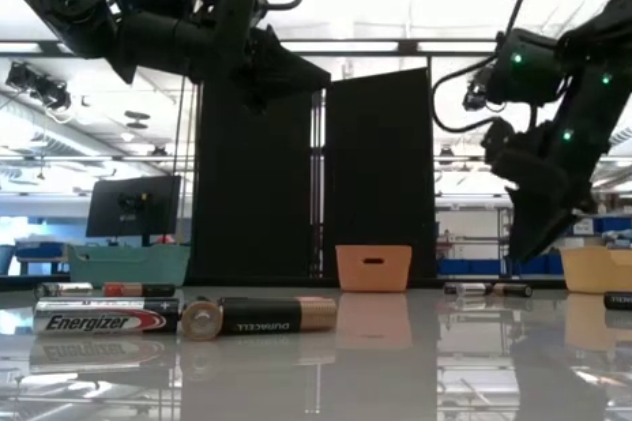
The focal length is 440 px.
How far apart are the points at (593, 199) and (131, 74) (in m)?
0.509
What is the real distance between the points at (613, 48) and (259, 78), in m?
0.343
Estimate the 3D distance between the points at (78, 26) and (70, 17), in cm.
1.0
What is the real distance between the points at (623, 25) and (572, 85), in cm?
6.4
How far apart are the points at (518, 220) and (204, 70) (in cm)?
34.9
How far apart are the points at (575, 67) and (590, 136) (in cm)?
7.7
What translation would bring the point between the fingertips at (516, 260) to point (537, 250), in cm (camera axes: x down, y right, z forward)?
-1.1, 2.4, 0.5
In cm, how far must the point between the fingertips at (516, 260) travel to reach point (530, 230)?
4.8
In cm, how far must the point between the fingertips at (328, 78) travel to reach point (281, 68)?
5.2
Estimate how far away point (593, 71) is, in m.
0.421
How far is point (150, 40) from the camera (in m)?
0.433
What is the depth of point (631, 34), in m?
0.415
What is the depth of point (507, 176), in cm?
39.4
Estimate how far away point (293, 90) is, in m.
0.476
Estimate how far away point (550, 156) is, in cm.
43.7
